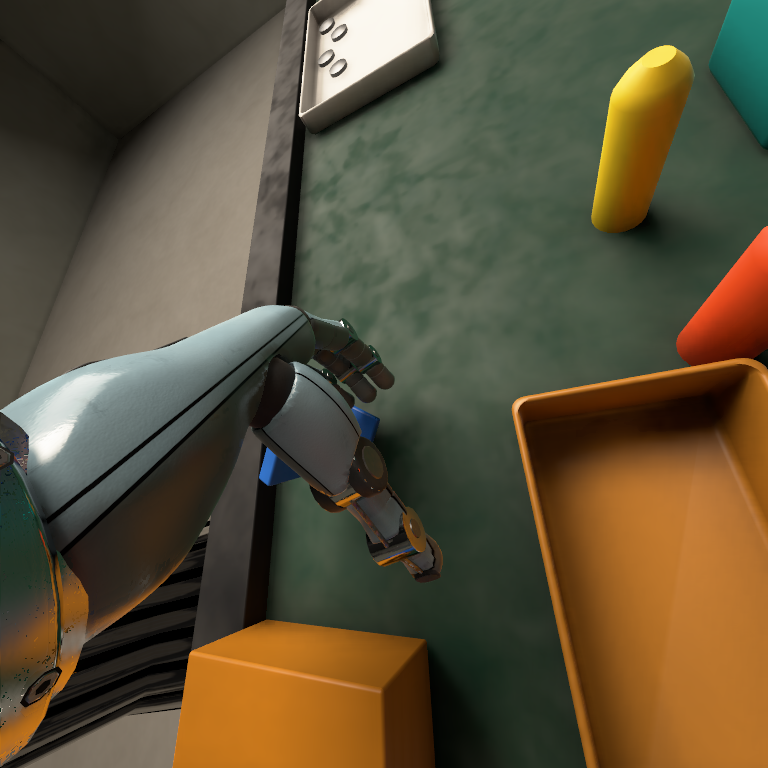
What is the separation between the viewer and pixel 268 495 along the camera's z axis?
29.6 cm

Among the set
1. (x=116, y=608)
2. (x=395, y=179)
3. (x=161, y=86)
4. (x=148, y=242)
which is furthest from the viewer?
(x=161, y=86)

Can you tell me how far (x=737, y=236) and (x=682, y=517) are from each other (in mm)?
187

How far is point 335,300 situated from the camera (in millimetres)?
353

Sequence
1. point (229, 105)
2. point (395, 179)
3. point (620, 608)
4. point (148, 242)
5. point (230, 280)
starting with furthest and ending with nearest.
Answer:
1. point (229, 105)
2. point (148, 242)
3. point (230, 280)
4. point (395, 179)
5. point (620, 608)

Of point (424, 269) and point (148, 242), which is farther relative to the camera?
point (148, 242)

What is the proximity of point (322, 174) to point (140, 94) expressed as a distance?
5.147 meters

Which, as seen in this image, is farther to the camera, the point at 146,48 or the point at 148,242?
the point at 146,48

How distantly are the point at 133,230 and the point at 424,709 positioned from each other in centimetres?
390.6

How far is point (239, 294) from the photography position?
1.912 m

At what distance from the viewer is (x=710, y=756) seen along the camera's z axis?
0.150 metres

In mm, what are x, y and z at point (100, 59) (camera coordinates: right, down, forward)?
(-2954, -3381, 3375)

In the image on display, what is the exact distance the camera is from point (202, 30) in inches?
125.96

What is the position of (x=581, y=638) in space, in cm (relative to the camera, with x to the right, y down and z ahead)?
(11.1, 14.2, 18.1)

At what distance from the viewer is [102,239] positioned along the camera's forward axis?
320.4cm

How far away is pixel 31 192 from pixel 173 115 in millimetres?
1600

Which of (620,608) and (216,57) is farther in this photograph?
(216,57)

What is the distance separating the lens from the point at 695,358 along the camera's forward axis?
19.5 cm

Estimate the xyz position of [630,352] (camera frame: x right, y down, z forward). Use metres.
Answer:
(0.166, -0.021, 0.219)

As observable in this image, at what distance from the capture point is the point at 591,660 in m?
0.177

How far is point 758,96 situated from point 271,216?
1.448ft

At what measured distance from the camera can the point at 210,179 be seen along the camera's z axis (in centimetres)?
258.0

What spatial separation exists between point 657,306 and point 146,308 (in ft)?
9.534
